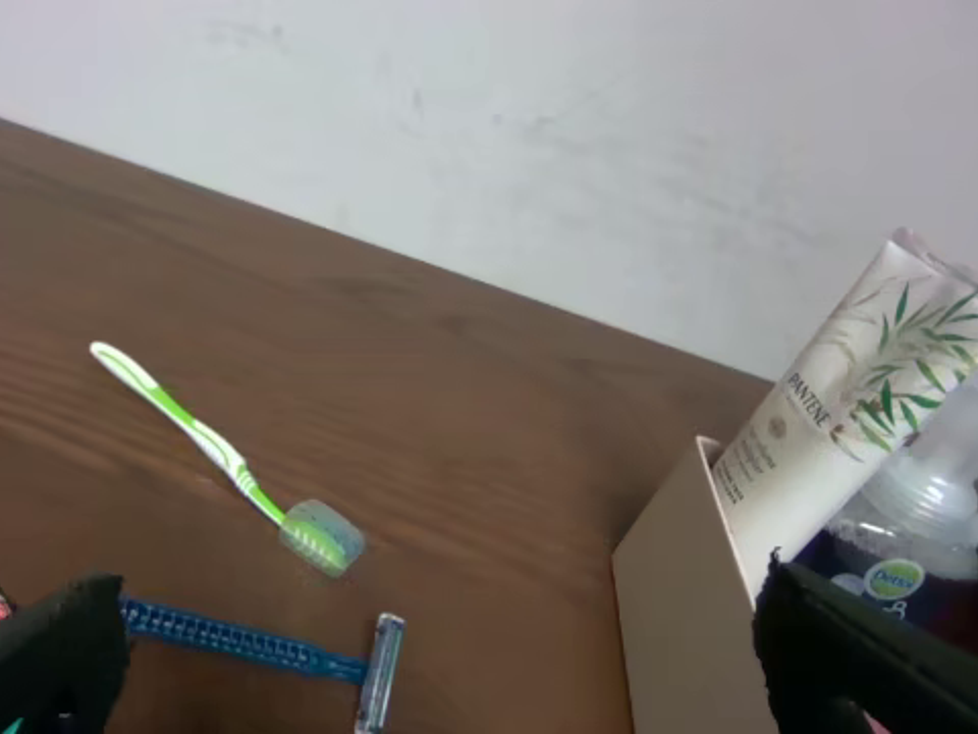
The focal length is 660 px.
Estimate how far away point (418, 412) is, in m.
0.418
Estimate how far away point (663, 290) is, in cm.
61.6
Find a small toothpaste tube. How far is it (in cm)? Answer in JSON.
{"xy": [919, 323], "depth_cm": 23.2}
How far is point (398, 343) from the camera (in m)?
0.478
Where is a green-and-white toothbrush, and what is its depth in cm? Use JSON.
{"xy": [316, 531], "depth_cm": 29.8}
